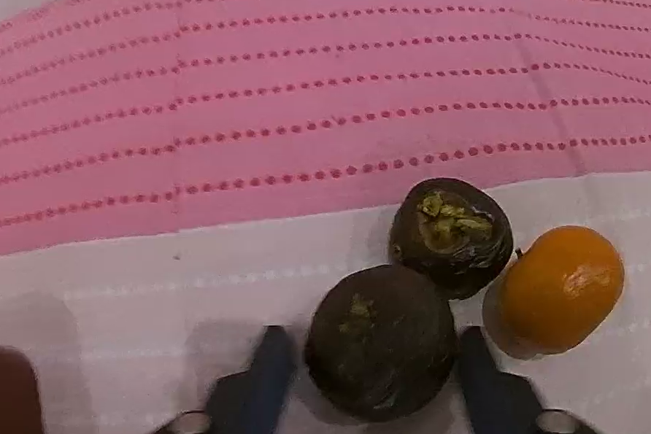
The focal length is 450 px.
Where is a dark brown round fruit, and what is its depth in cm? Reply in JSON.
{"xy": [381, 343], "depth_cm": 9.2}
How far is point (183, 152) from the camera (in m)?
0.132
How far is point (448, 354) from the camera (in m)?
0.097
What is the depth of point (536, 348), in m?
0.104
